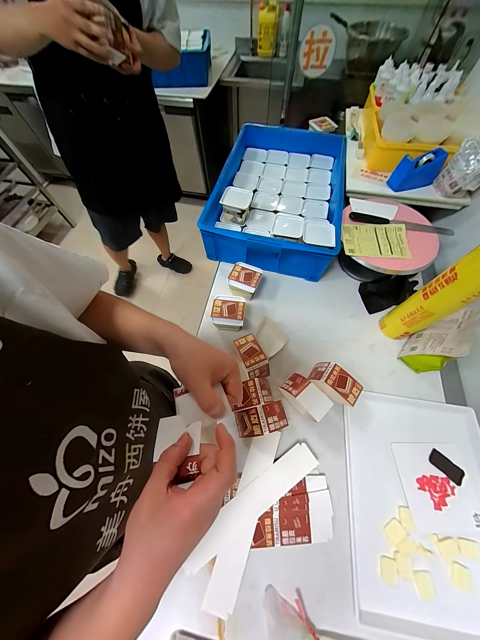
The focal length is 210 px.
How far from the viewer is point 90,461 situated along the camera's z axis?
0.240 metres

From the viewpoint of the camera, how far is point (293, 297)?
2.290 feet

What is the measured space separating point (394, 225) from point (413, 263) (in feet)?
0.482

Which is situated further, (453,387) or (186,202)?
(186,202)

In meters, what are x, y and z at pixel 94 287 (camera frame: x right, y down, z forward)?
(-0.222, -0.050, 0.318)

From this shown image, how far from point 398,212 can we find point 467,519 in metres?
0.824

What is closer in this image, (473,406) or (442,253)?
(473,406)

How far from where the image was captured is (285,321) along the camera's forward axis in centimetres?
67.6

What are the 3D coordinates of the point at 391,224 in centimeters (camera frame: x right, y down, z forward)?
(46.9, -29.4, 64.4)

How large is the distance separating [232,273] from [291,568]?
714mm

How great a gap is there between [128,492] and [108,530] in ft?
0.126

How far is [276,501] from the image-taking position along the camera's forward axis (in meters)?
0.461

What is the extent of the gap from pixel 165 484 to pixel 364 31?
8.519 feet

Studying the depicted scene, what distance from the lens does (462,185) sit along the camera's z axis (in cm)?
64.0

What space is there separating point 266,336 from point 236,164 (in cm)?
72.5

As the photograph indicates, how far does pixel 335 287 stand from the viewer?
72.0cm

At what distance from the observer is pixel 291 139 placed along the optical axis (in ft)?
2.912

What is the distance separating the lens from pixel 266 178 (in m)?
0.868

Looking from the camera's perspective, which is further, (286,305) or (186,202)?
(186,202)

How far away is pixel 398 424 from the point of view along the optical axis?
0.542m

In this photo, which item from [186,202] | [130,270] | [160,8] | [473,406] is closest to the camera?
[473,406]

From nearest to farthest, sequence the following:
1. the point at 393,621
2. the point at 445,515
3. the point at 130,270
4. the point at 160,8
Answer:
the point at 393,621 → the point at 445,515 → the point at 160,8 → the point at 130,270

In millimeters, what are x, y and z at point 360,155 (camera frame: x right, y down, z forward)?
(464, -629, 798)
